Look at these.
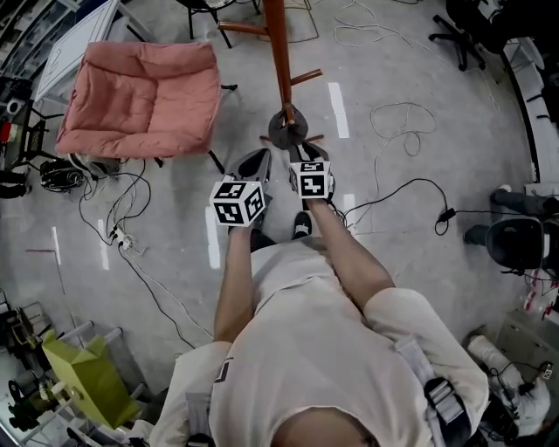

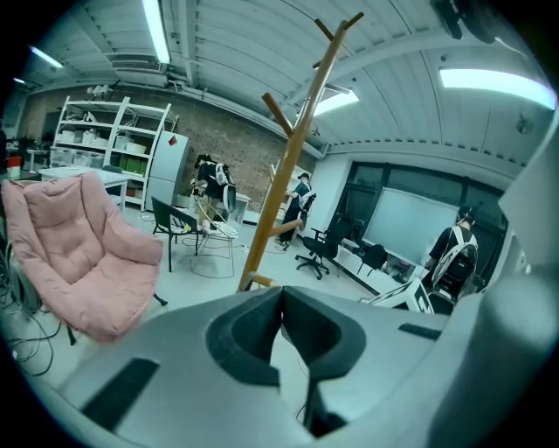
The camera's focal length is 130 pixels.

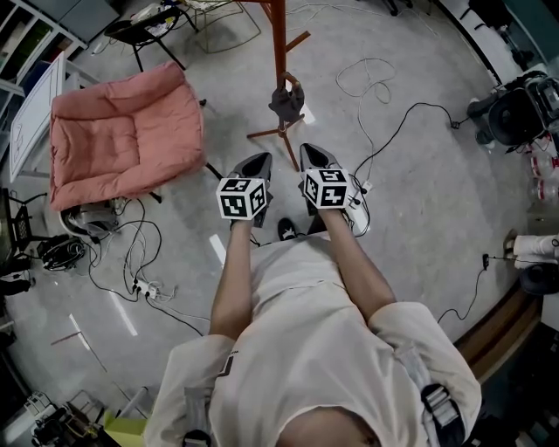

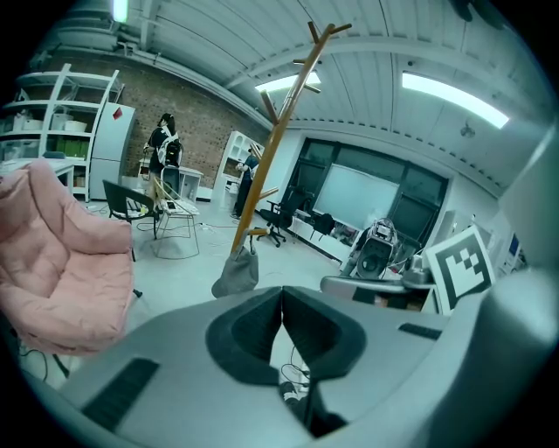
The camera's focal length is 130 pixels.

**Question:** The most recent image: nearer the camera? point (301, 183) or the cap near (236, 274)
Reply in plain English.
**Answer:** For point (301, 183) versus the cap near (236, 274), closer to the camera is the cap near (236, 274).

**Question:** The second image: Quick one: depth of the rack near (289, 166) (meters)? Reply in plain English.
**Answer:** The photo places the rack near (289, 166) at a depth of 0.25 meters.

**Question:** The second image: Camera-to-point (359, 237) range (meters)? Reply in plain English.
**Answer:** The distance between the camera and point (359, 237) comes out to 2.61 meters.

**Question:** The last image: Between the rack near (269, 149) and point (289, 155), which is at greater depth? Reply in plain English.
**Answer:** Between the rack near (269, 149) and point (289, 155), the object deeper in the scene is point (289, 155).

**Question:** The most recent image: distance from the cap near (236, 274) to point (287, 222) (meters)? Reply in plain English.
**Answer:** In the real scene, the cap near (236, 274) and point (287, 222) are separated by 1.94 meters, point to point.

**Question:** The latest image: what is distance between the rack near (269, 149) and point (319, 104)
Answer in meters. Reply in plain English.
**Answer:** The 3D distance between the rack near (269, 149) and point (319, 104) comes to 2.82 meters.

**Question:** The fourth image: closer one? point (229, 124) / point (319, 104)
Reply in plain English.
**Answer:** Comparing point (229, 124) and point (319, 104), the smaller distance from the camera belongs to point (319, 104).

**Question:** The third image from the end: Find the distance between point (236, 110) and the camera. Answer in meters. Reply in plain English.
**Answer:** Along the camera's viewing axis, point (236, 110) is 2.13 meters out.

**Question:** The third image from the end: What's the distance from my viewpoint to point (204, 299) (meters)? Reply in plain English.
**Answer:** The depth at point (204, 299) is 0.93 meters.

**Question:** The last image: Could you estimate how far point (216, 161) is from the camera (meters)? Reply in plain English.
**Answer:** Point (216, 161) is at a depth of 2.79 meters.

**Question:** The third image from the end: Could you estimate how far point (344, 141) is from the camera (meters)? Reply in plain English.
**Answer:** Along the camera's viewing axis, point (344, 141) is 2.70 meters out.

